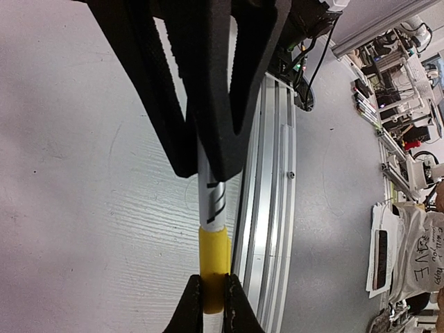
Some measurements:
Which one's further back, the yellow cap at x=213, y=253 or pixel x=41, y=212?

pixel x=41, y=212

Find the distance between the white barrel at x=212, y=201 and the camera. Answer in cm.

approx. 8.1 cm

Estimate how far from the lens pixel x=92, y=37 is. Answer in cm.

approx. 24.7 cm

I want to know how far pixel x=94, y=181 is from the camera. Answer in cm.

approx. 21.7 cm

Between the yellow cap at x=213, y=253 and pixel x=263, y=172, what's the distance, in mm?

approx. 249 mm

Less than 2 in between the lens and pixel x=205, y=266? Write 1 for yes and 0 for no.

0

